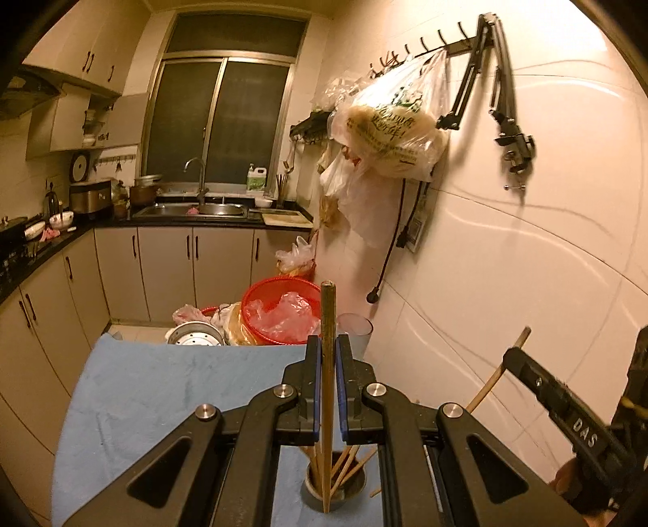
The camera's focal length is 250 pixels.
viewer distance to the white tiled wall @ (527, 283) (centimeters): 31
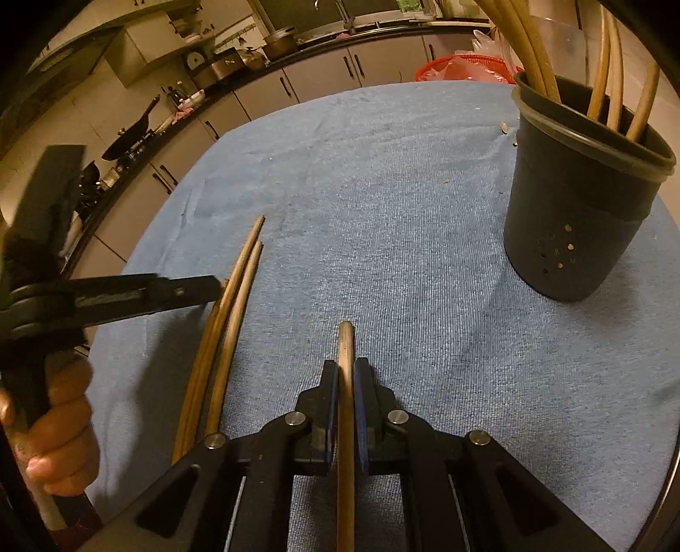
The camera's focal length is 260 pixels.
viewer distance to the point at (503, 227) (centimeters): 14
